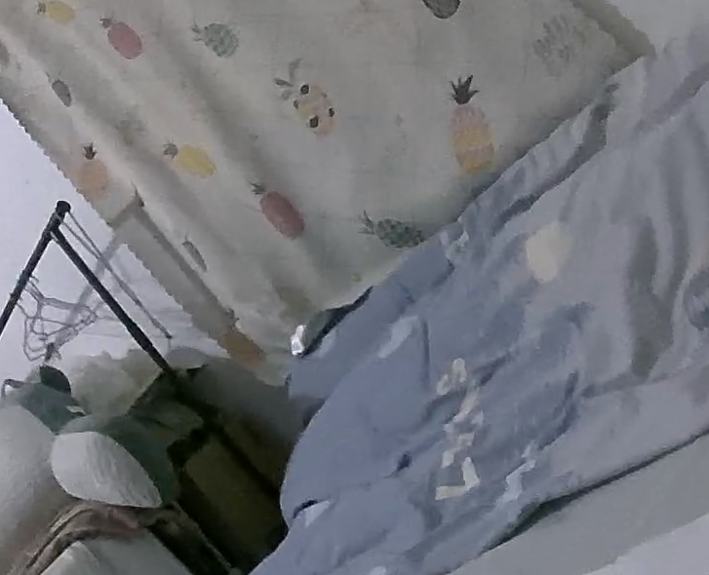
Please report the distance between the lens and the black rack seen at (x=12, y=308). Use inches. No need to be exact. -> 72
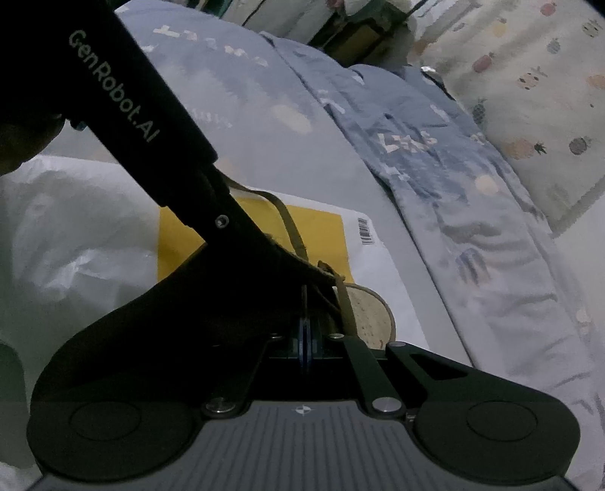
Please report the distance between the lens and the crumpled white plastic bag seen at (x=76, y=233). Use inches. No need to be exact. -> 5
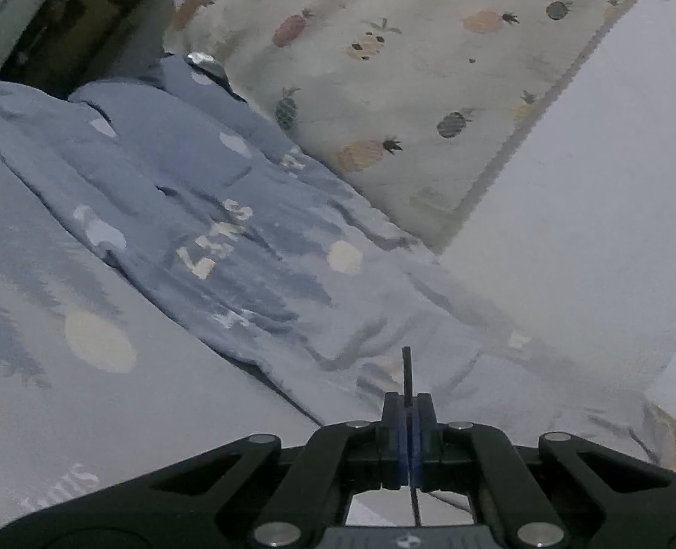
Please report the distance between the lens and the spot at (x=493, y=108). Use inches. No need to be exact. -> 49
